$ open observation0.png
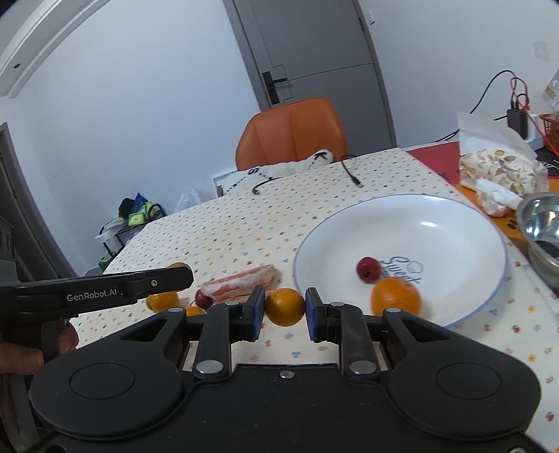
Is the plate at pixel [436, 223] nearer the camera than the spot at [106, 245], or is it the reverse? The plate at pixel [436, 223]
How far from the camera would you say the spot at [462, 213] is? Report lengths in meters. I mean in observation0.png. 0.240 m
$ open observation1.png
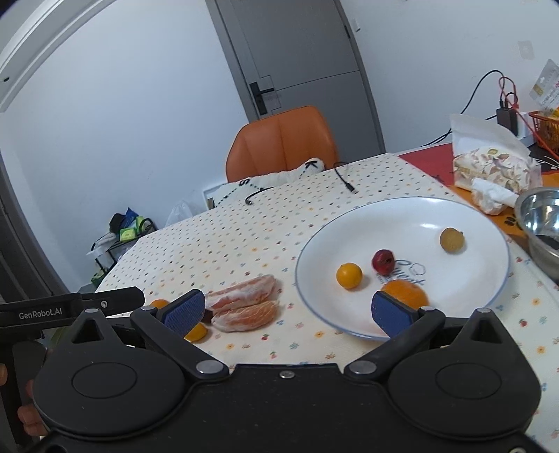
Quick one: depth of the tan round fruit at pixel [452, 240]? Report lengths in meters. 0.226 m
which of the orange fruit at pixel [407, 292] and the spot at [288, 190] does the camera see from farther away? The spot at [288, 190]
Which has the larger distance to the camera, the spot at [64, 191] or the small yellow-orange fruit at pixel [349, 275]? The spot at [64, 191]
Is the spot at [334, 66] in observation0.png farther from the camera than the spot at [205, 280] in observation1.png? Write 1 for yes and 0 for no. 1
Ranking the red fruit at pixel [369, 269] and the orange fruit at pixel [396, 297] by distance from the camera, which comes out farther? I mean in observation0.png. The red fruit
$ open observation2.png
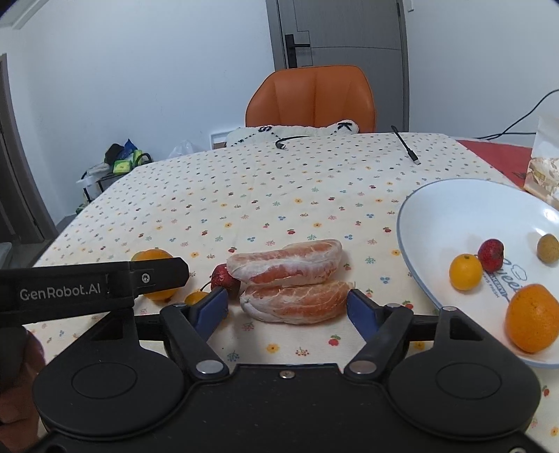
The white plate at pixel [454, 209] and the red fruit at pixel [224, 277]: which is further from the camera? The white plate
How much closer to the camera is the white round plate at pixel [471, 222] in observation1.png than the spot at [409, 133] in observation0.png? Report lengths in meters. 1.238 m
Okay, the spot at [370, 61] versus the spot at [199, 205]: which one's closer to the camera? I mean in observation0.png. The spot at [199, 205]
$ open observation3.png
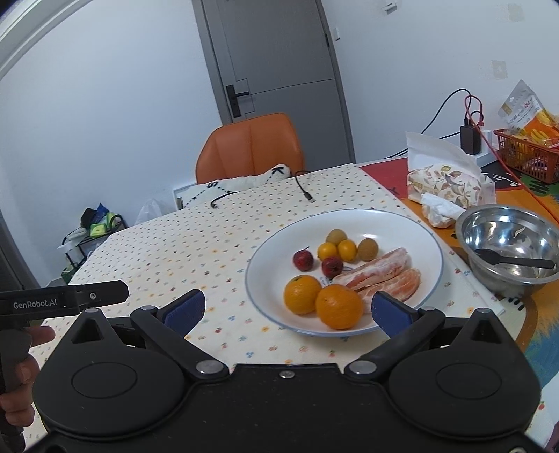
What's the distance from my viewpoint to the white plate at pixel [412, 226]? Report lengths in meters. 0.284 m
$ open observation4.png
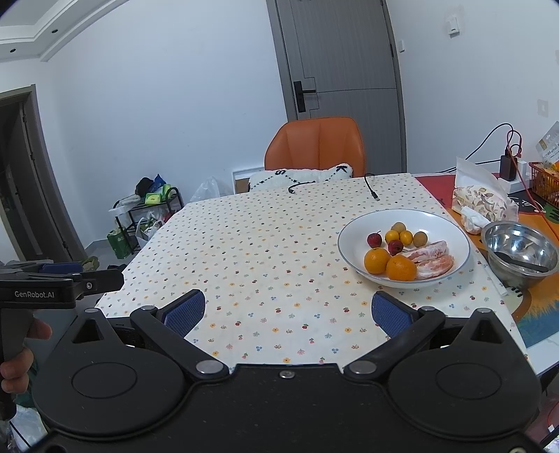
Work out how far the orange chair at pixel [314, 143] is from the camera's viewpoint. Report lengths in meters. 1.154 m
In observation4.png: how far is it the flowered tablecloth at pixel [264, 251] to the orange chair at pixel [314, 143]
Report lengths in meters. 0.822 m
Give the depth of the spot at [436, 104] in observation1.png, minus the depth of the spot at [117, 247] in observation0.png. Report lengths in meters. -1.031 m
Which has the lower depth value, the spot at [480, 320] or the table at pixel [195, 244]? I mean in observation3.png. The spot at [480, 320]
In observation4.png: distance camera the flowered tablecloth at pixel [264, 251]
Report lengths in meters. 0.480 m
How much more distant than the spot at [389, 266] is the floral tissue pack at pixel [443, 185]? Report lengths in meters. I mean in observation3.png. 0.097 m
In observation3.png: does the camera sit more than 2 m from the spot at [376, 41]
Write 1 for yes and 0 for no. 0
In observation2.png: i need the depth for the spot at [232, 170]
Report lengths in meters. 0.404 m
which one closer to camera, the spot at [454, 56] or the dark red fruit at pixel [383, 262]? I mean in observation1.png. The dark red fruit at pixel [383, 262]
